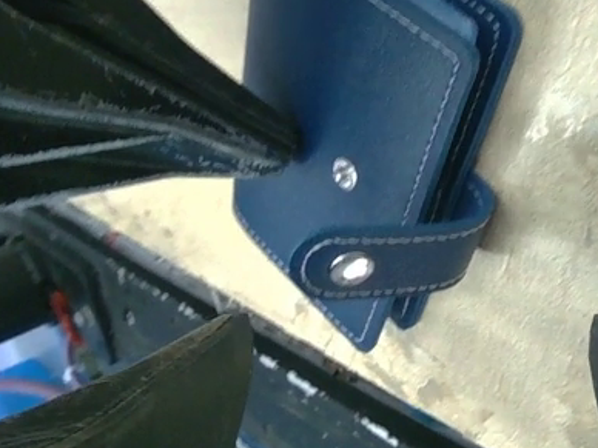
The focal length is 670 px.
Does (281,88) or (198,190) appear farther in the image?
(198,190)

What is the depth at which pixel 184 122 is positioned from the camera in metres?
0.151

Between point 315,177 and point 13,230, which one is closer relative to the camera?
point 315,177

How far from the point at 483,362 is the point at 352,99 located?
0.081 meters

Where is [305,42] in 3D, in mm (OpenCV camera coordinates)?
(2, -45, 167)

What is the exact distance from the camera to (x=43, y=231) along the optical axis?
1.588 ft

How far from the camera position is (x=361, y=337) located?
7.46 inches

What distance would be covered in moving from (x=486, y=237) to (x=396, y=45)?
5.3 centimetres

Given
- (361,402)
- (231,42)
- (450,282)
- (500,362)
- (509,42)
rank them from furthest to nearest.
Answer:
(361,402)
(231,42)
(500,362)
(450,282)
(509,42)

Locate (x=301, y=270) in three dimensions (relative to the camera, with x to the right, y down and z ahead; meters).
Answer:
(0.001, 0.009, 0.141)

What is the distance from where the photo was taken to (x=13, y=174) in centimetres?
16.9

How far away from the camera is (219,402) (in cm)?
12.8

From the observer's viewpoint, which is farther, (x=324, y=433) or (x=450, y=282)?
(x=324, y=433)

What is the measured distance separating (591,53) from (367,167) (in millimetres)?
60

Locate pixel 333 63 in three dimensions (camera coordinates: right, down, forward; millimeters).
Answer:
(9, -38, 160)

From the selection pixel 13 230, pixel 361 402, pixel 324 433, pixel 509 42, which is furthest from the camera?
pixel 13 230

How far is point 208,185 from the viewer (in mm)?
276

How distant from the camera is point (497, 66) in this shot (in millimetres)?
133

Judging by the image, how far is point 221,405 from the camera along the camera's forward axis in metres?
0.129

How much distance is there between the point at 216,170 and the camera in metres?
0.177

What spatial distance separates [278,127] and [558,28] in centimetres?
7.5

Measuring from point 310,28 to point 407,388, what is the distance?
11.9cm

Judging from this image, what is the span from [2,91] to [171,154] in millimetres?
54
